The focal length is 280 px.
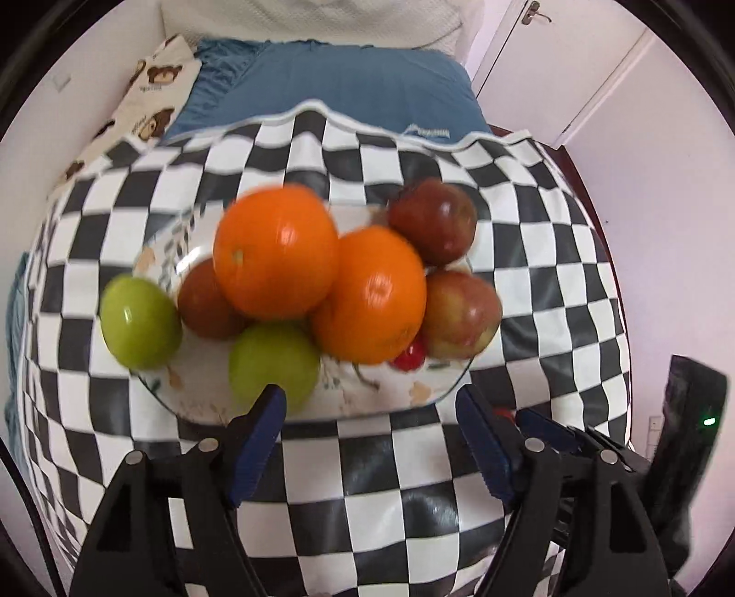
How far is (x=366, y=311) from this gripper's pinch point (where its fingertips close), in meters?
0.038

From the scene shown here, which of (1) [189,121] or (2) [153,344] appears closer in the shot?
(2) [153,344]

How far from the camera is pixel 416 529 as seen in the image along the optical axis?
6.04 inches

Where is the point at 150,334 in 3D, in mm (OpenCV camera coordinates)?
(-119, 13, 120)

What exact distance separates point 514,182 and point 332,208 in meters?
0.187

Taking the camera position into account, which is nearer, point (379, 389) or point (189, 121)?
point (379, 389)

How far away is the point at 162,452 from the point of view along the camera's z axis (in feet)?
0.462

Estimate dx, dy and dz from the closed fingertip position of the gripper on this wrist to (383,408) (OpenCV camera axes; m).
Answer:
(0.011, 0.033, 0.059)

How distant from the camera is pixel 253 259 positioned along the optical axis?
11.0 centimetres

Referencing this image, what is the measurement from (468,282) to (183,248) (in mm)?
206

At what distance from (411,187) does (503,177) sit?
0.450ft

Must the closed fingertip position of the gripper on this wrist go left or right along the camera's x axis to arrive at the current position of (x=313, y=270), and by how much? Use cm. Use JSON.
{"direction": "left", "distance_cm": 2.3}

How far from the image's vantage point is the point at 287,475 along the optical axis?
0.531ft

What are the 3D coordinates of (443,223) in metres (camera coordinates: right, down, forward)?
(0.048, -0.056, 0.170)

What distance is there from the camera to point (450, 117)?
0.770m

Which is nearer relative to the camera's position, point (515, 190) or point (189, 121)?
point (515, 190)

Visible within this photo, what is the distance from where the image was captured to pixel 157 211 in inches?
6.46

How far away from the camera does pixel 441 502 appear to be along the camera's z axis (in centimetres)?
16.3

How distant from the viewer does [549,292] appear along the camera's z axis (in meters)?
0.236

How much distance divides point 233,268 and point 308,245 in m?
0.035

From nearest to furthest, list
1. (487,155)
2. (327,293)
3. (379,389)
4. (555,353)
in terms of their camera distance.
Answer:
(327,293), (379,389), (555,353), (487,155)

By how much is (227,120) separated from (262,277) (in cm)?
89.4

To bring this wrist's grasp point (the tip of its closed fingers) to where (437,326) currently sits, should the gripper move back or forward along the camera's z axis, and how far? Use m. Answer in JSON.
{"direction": "forward", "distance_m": 0.045}

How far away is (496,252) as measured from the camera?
233mm

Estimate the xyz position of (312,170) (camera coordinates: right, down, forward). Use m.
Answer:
(-0.047, -0.118, 0.212)

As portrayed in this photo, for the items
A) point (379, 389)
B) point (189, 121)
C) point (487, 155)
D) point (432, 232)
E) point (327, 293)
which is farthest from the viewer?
point (189, 121)

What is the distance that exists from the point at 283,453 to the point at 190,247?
162 mm
